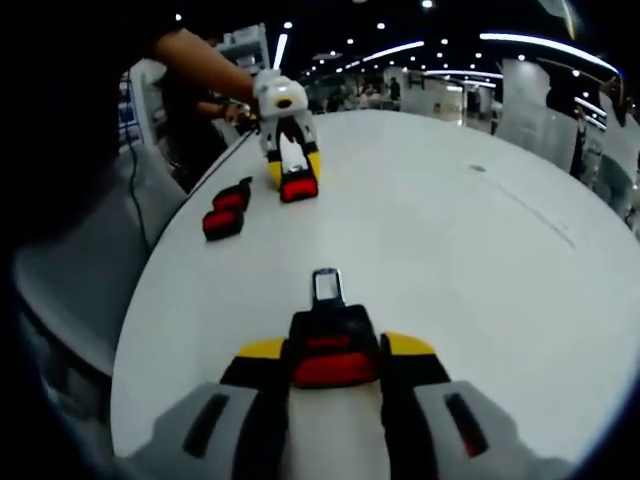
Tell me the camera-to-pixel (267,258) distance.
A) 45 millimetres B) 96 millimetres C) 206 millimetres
C
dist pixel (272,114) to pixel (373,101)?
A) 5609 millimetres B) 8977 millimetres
A
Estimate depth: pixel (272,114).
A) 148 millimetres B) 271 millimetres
B
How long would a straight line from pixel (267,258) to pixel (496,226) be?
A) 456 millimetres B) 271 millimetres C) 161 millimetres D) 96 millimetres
B
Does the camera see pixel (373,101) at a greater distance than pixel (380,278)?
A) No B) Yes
B
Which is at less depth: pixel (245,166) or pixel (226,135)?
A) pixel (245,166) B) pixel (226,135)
A
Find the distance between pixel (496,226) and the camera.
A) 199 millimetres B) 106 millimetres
A
